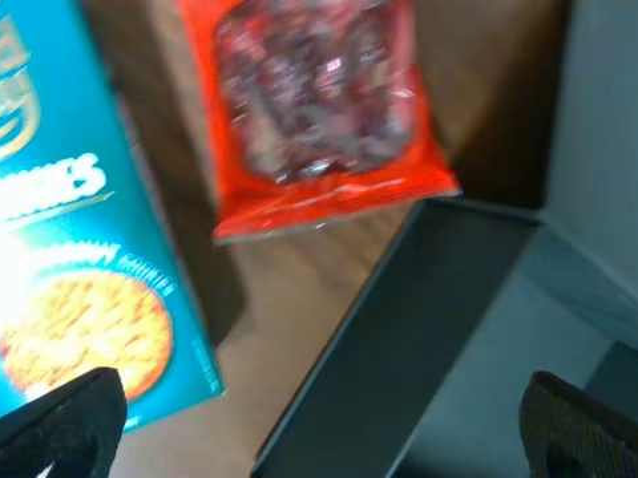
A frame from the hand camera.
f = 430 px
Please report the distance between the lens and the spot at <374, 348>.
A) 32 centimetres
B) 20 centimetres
B) 20 centimetres
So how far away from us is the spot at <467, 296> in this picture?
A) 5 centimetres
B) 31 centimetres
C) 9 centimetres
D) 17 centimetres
D) 17 centimetres
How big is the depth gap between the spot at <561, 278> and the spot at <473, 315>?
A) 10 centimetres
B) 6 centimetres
B) 6 centimetres
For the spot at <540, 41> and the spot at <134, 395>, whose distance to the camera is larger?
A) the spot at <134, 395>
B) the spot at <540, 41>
B) the spot at <540, 41>
